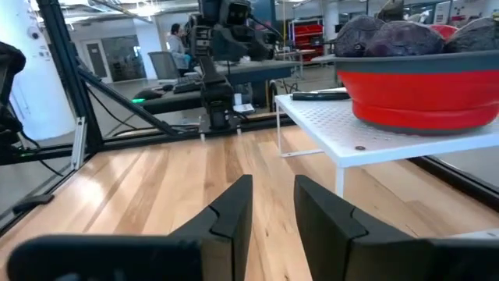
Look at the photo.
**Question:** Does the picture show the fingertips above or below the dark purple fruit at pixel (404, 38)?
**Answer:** Below.

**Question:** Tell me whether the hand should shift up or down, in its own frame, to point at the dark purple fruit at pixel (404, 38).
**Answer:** Up.

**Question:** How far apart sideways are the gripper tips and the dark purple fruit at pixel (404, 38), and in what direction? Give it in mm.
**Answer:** Right 121 mm.

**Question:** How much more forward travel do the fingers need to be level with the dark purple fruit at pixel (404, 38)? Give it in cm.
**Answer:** 13.7 cm.

